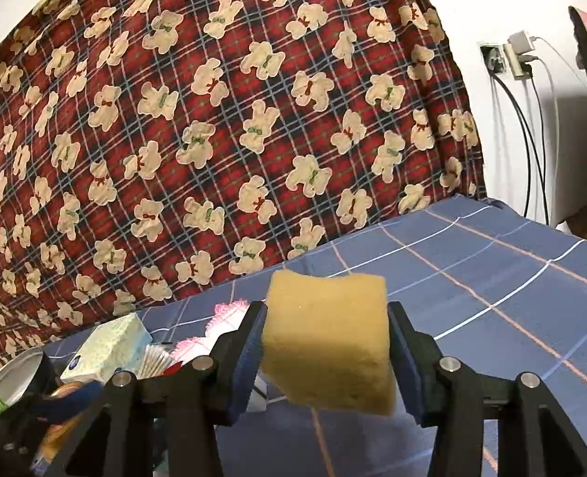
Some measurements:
the yellow sponge near column 328, row 342 observed depth	10 centimetres
measured depth of point column 274, row 435	18 centimetres
est. distance the yellow sponge near column 328, row 342 to the blue checked bedcover near column 529, row 310	21 centimetres
estimated depth of the blue checked bedcover near column 529, row 310	18 centimetres
